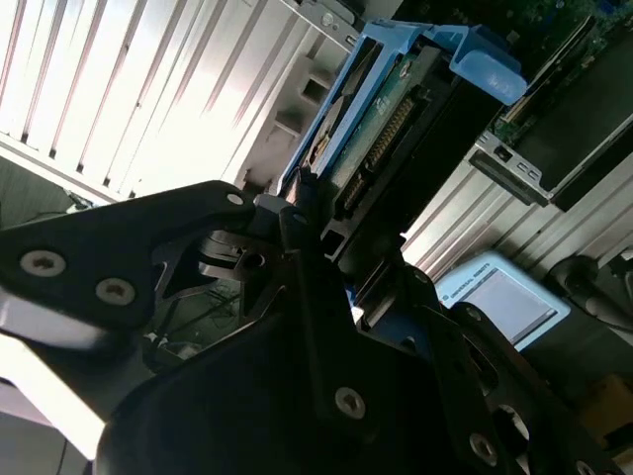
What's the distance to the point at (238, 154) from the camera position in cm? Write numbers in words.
fifty-six centimetres
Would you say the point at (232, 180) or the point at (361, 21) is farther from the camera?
the point at (232, 180)
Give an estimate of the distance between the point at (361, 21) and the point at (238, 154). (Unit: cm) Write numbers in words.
twenty-eight centimetres
